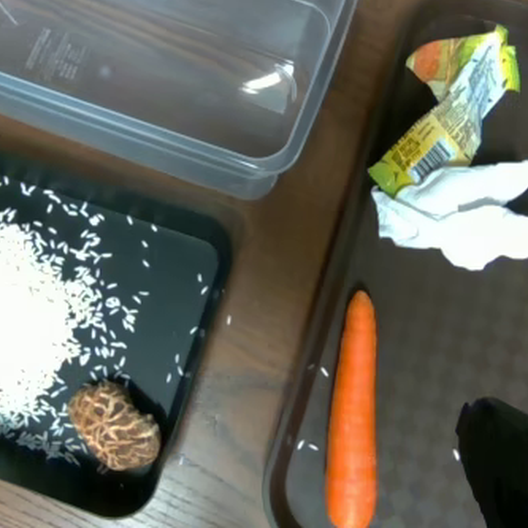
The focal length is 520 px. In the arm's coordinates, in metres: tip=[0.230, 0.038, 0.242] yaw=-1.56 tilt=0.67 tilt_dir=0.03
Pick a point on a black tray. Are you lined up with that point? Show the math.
Black tray: at (511, 332)
Going straight down, the gripper lands at: (223, 374)
Error right in the picture ~ 0.189 m
Error up in the picture ~ 0.029 m
Picture right, in the arm's axes = (cos(yaw), sin(yaw)) = (cos(-1.56), sin(-1.56)) = (0.011, -1.000)
Picture up, in the arm's axes = (-sin(yaw), cos(yaw)) = (1.000, 0.011)
Move = error right * picture right + error up * picture up = 0.189 * (0.011, -1.000) + 0.029 * (1.000, 0.011) = (0.031, -0.189) m
Goal = tip + move = (0.230, 0.038) + (0.031, -0.189) = (0.261, -0.151) m
Distance to move = sqrt(0.031**2 + (-0.189)**2) = 0.192 m
Lined up (within 0.02 m)? 0.192 >= 0.02, so no
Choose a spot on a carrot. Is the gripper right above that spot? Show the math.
Carrot: at (352, 409)
Going straight down, the gripper lands at: (223, 374)
Error right in the picture ~ 0.080 m
Error up in the picture ~ -0.020 m
Picture right, in the arm's axes = (cos(yaw), sin(yaw)) = (cos(-1.56), sin(-1.56)) = (0.011, -1.000)
Picture up, in the arm's axes = (-sin(yaw), cos(yaw)) = (1.000, 0.011)
Move = error right * picture right + error up * picture up = 0.080 * (0.011, -1.000) + (-0.020) * (1.000, 0.011) = (-0.019, -0.080) m
Goal = tip + move = (0.230, 0.038) + (-0.019, -0.080) = (0.211, -0.042) m
Distance to move = sqrt((-0.019)**2 + (-0.080)**2) = 0.082 m
Lined up (within 0.02 m)? 0.082 >= 0.02, so no
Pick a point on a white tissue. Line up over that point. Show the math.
White tissue: at (447, 216)
Going straight down, the gripper lands at: (223, 374)
Error right in the picture ~ 0.141 m
Error up in the picture ~ 0.099 m
Picture right, in the arm's axes = (cos(yaw), sin(yaw)) = (cos(-1.56), sin(-1.56)) = (0.011, -1.000)
Picture up, in the arm's axes = (-sin(yaw), cos(yaw)) = (1.000, 0.011)
Move = error right * picture right + error up * picture up = 0.141 * (0.011, -1.000) + 0.099 * (1.000, 0.011) = (0.101, -0.140) m
Goal = tip + move = (0.230, 0.038) + (0.101, -0.140) = (0.331, -0.102) m
Distance to move = sqrt(0.101**2 + (-0.140)**2) = 0.173 m
Already lined up (within 0.02 m)? 0.173 >= 0.02, so no
